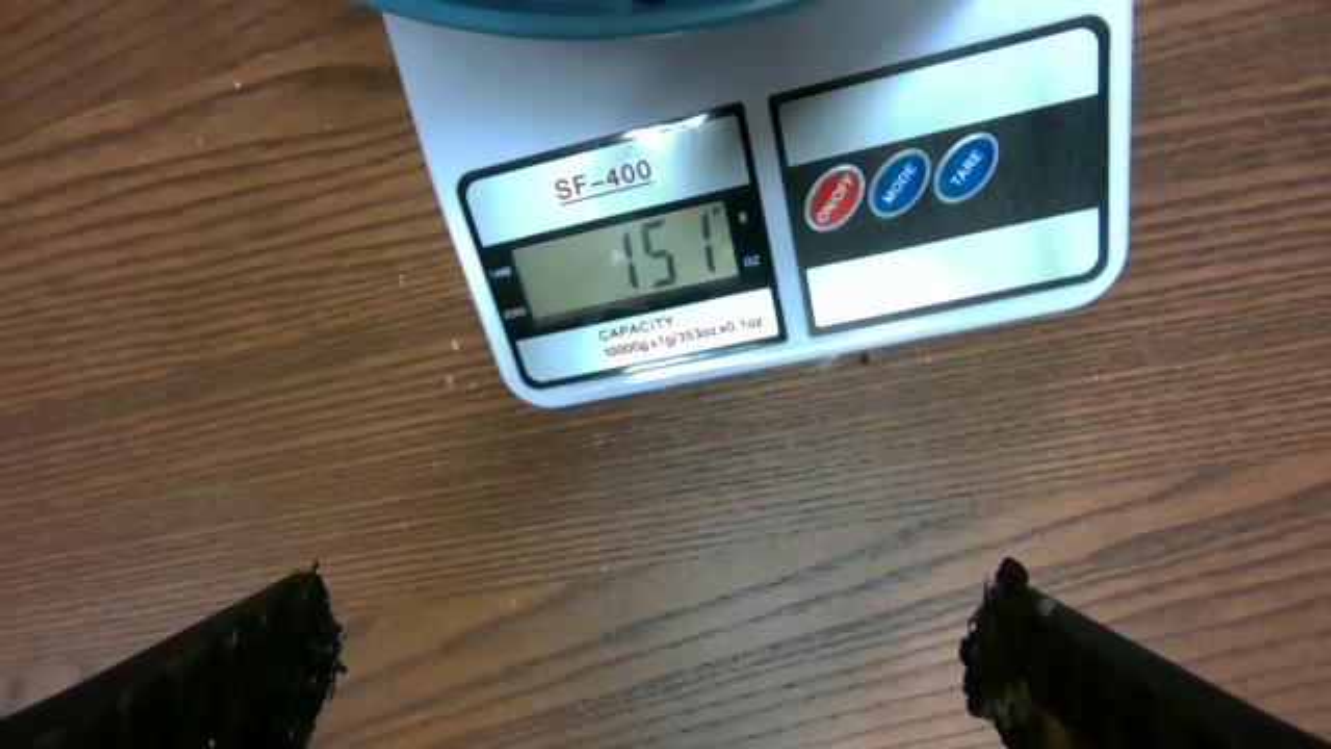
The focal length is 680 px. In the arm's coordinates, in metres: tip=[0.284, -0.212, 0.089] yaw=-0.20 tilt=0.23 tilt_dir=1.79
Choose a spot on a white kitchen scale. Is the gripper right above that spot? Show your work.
White kitchen scale: pixel (812, 184)
Going straight down, the gripper lands at: (699, 411)
Offset right in the image ≈ 0.025 m
Offset up in the image ≈ 0.061 m
Image right, in the arm's axes = (cos(yaw), sin(yaw)) = (cos(-0.20), sin(-0.20)) = (0.980, -0.199)
Image up, in the arm's axes = (-sin(yaw), cos(yaw)) = (0.199, 0.980)
Move = offset right × image right + offset up × image up = 0.025 × (0.980, -0.199) + 0.061 × (0.199, 0.980) = (0.037, 0.055) m
Target = tip + move = (0.284, -0.212) + (0.037, 0.055) = (0.321, -0.157) m
Distance to move = √(0.037² + 0.055²) = 0.066 m
Lined up (within 0.02 m)? 0.066 ≥ 0.02, so no
